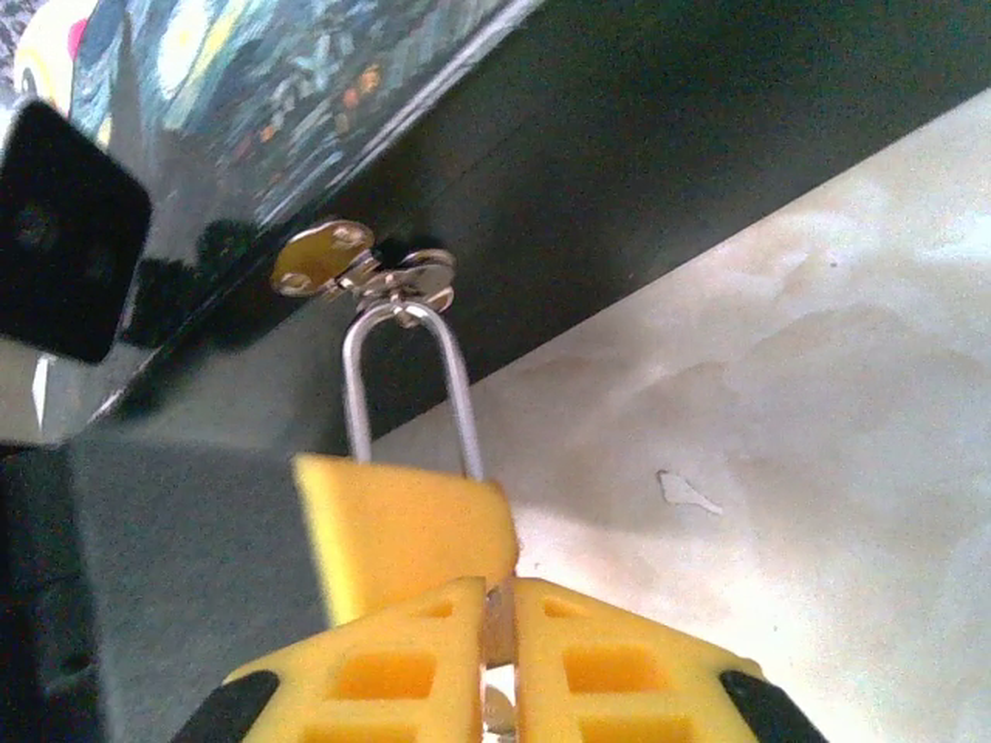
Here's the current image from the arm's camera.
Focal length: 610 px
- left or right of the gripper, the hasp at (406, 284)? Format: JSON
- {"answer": "left"}
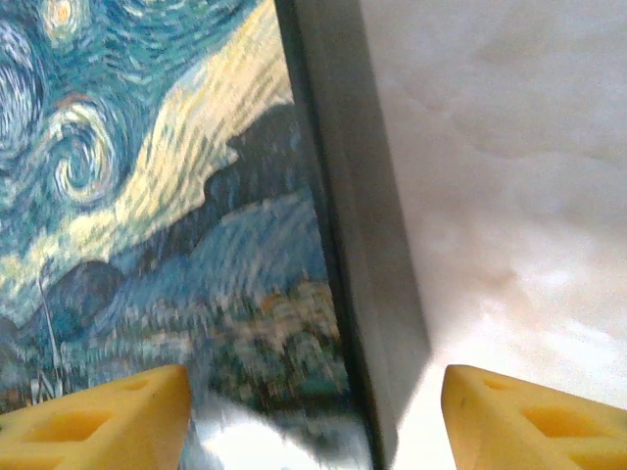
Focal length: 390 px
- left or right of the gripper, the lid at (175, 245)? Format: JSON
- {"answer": "left"}
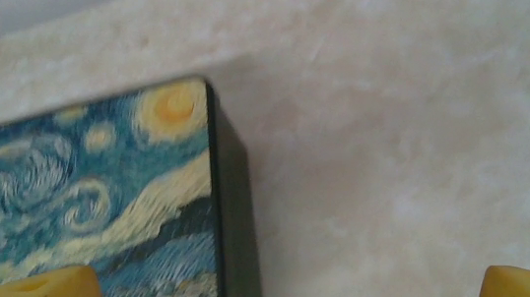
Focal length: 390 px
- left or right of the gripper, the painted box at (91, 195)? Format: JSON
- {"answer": "left"}
